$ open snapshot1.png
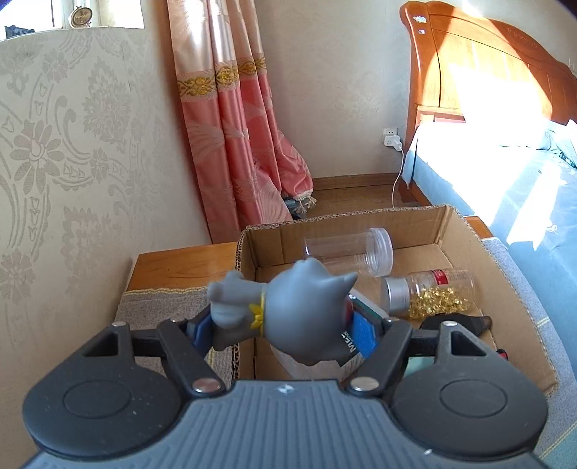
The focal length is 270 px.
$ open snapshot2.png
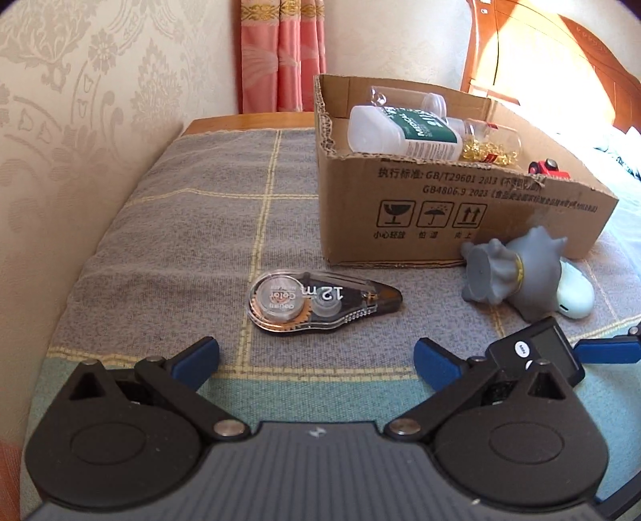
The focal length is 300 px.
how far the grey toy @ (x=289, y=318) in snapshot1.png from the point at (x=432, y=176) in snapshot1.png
1.107 m
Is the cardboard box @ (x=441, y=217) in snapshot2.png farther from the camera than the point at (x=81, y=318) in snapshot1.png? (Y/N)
N
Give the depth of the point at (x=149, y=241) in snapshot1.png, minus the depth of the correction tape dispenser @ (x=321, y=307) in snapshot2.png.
0.281 m
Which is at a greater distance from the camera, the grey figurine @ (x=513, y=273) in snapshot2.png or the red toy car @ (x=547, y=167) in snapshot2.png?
the red toy car
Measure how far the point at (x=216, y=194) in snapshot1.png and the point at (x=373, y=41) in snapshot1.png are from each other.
1.002 m
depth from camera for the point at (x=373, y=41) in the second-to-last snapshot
0.928 m
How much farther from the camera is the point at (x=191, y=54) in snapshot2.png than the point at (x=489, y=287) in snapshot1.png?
0.144 m
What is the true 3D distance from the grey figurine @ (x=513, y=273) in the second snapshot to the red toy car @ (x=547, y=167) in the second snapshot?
0.129 m
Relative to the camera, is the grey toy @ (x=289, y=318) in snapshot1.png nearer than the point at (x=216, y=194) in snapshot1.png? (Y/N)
Y
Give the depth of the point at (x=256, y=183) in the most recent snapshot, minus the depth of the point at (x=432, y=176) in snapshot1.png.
-0.735 m
